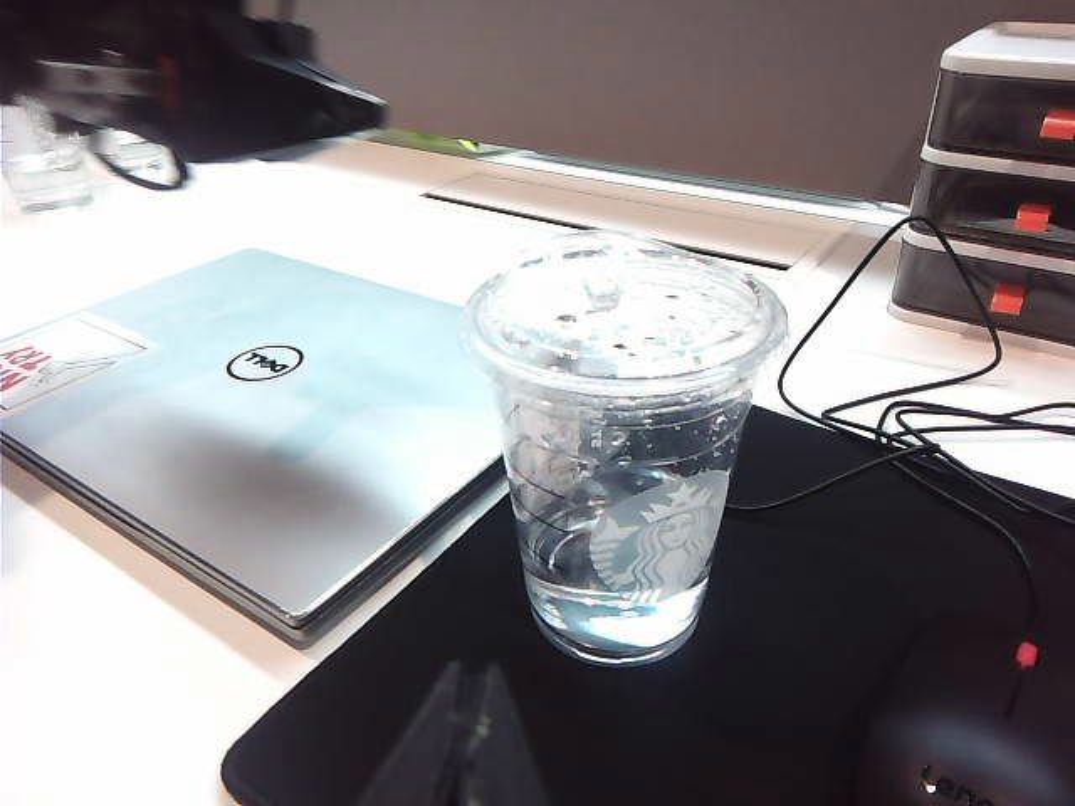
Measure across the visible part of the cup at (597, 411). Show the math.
True size ≈ 13.6 cm
Edges: (534, 616), (651, 241)
Size in the image = √((651 − 534)² + (616 − 241)²) = 393 px
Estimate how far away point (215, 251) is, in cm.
62.8
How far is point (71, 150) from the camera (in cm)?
70.5
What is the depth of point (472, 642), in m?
0.269
